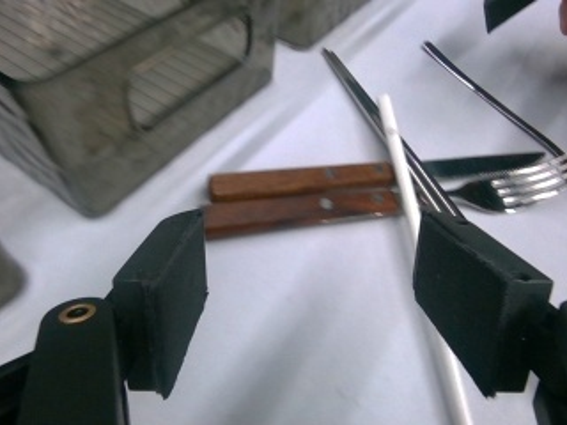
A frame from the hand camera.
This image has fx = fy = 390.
- What's the camera depth reading for the spot at pixel (509,185) in cm? A rough figure will do.
- The depth is 22 cm.
- what is distance of the spot at pixel (289,259) to the camera
Use cm. A rough figure will do.
- It's roughly 18 cm from the lens.
- What's the depth of the spot at pixel (466,316) in this frame in cm? A rough figure will do.
- Around 8 cm.
